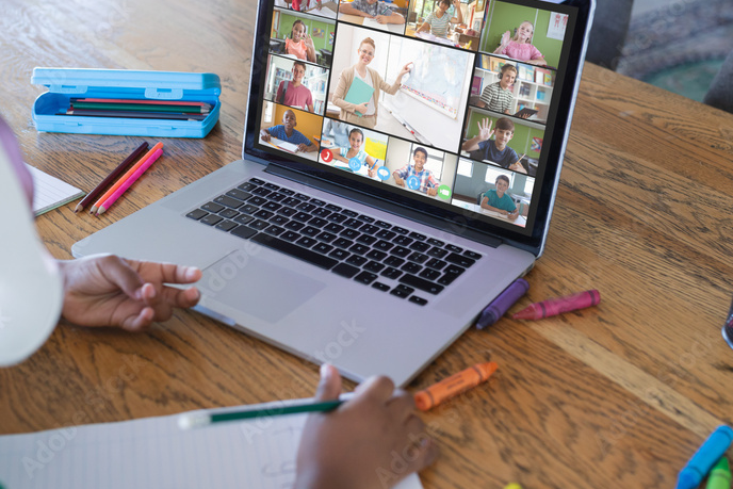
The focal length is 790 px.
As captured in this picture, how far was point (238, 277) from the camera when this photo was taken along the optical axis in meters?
0.81

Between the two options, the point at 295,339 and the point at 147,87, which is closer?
the point at 295,339

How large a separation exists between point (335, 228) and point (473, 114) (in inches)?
7.7

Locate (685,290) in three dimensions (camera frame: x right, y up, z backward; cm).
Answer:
(34, -5, -85)

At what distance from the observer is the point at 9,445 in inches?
24.9

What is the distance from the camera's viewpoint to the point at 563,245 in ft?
2.99

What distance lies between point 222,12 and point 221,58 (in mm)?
231

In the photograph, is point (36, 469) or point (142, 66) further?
point (142, 66)

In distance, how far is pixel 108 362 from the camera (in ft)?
2.37

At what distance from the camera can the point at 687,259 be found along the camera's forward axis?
90 centimetres

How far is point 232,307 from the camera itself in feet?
2.54

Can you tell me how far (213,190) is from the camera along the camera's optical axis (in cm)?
96

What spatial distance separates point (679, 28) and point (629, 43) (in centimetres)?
33

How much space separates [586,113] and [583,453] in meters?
0.72

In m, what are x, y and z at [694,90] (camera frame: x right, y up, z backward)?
(1.24, 0.58, -3.02)

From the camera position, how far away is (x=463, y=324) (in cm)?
76

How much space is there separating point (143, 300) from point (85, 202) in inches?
10.2

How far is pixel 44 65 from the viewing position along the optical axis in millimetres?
1296

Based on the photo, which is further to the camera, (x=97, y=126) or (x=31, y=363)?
(x=97, y=126)

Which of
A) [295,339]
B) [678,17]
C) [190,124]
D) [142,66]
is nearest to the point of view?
[295,339]

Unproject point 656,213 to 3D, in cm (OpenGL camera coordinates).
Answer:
(36, 4, -98)

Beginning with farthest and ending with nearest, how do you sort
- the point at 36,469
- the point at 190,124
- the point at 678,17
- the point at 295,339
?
1. the point at 678,17
2. the point at 190,124
3. the point at 295,339
4. the point at 36,469

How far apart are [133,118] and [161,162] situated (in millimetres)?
108
